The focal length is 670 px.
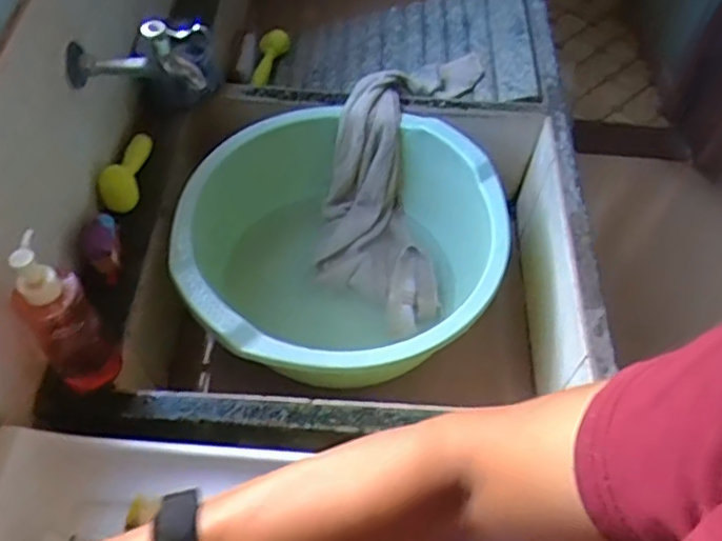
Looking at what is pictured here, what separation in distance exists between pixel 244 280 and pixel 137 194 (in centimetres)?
29.4

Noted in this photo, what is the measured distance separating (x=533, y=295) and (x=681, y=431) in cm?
66.1

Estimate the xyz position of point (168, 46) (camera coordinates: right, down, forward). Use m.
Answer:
(-0.189, -0.220, 0.656)

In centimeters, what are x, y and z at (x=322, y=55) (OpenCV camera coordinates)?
(-6.6, -36.7, 113.6)

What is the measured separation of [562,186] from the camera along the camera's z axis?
0.841m

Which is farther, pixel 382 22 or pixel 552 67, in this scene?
pixel 382 22

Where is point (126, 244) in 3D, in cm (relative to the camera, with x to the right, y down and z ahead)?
(-28.0, -3.1, 79.6)

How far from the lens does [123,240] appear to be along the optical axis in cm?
79.5

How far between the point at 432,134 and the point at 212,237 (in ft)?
1.239

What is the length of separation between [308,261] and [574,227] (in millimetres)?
407

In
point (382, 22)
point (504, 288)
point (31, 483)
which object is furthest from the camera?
point (382, 22)

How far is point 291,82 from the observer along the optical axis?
1062 millimetres

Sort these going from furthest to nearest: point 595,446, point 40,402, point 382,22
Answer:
point 382,22
point 40,402
point 595,446

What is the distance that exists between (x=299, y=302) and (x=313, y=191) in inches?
7.85

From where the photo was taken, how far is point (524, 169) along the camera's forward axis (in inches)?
41.19

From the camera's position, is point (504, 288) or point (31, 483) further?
point (504, 288)

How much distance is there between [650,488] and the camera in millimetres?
236

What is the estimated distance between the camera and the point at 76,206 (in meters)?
0.709

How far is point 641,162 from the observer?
1931 millimetres

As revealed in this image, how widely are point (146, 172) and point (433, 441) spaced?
2.086 ft

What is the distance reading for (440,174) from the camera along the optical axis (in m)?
0.893

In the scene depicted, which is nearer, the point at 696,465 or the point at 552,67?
the point at 696,465

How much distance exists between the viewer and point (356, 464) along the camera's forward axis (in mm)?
357
